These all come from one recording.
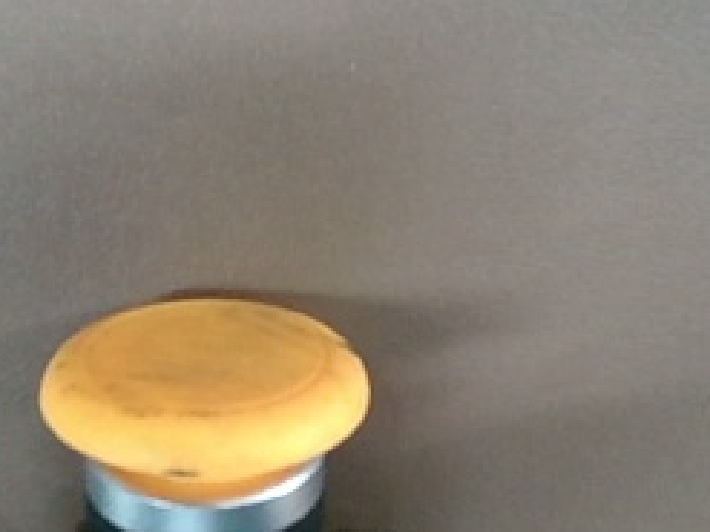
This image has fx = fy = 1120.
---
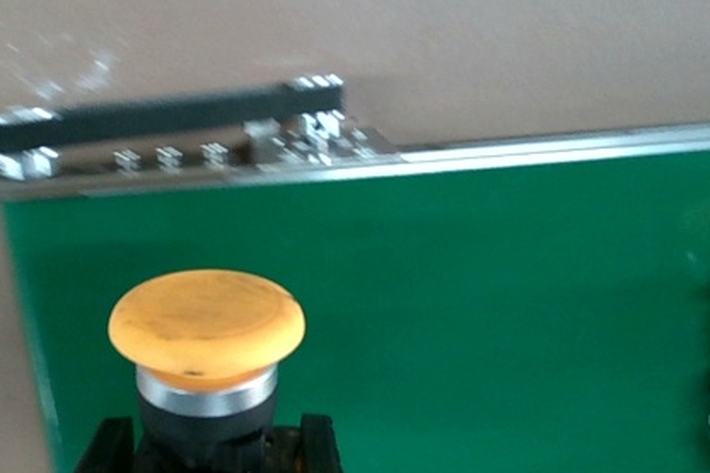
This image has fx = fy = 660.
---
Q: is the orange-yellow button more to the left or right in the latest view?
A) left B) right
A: A)
